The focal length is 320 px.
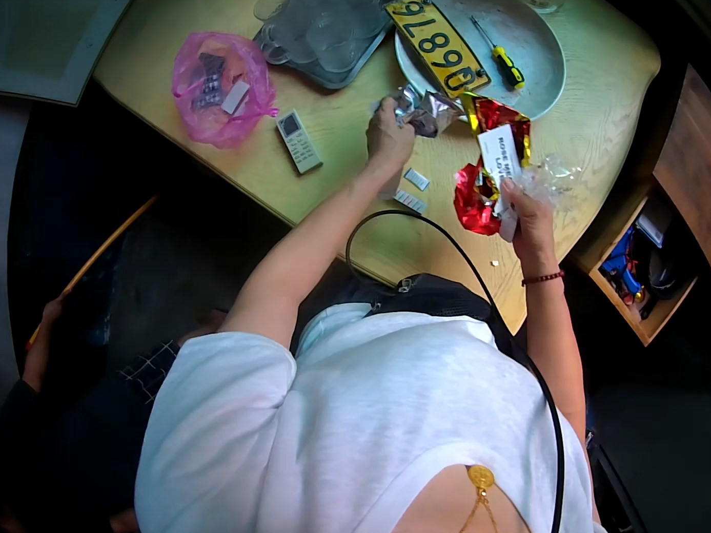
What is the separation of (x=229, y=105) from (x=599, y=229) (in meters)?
0.778

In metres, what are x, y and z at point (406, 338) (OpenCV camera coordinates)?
(0.040, 0.057, 0.245)

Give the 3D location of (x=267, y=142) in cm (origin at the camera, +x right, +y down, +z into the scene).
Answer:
(-16.9, -23.9, 56.1)

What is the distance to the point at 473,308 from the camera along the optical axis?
0.372 metres

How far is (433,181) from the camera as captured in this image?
1.694ft

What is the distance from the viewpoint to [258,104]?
0.462m

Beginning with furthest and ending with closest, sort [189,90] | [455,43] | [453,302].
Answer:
[189,90]
[455,43]
[453,302]

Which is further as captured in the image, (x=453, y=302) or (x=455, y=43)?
(x=455, y=43)

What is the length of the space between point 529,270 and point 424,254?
22.1 centimetres

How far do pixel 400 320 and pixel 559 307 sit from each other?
0.200 m

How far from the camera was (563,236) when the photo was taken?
479 mm

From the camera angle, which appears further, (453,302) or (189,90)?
(189,90)

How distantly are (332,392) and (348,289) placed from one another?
369 mm

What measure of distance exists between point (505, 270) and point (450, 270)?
10.1 centimetres

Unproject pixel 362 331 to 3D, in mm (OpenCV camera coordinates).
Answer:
(8, 74, 351)

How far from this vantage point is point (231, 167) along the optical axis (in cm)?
58.9

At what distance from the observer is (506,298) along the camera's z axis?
0.514m

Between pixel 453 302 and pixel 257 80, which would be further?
pixel 257 80

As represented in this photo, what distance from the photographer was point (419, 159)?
51.7cm

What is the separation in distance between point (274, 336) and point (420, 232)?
1.075 ft

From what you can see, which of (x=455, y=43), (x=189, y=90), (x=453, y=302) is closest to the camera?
(x=453, y=302)

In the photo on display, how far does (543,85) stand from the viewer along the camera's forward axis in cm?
42.3

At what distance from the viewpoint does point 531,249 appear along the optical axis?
0.339m
